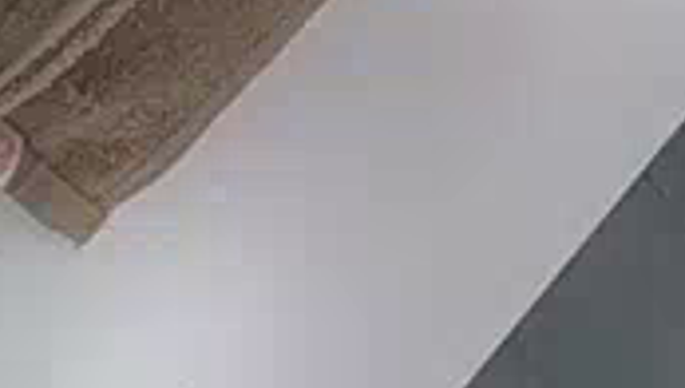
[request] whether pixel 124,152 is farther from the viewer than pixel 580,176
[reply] no
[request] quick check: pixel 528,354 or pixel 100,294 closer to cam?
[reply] That would be pixel 100,294.
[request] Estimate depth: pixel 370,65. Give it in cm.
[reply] 32.6 cm, roughly.
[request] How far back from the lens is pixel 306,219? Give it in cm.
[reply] Looks like 33.5 cm.
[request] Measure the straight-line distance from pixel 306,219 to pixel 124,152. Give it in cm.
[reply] 7.9 cm
